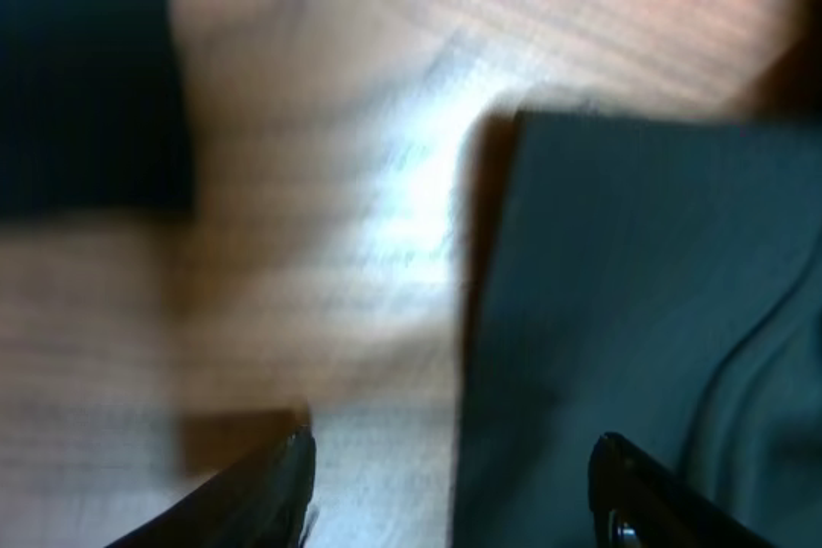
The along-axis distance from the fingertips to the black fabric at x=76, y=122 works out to 0.011 metres.
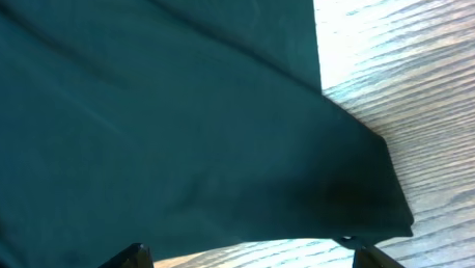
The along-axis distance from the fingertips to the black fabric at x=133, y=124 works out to 0.173 metres.
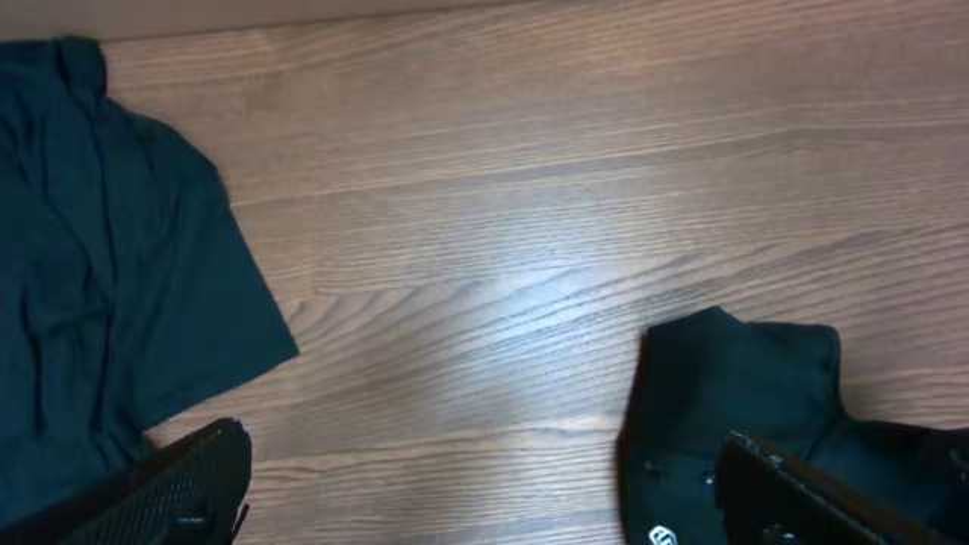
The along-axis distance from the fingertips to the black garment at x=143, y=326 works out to 0.258 metres.
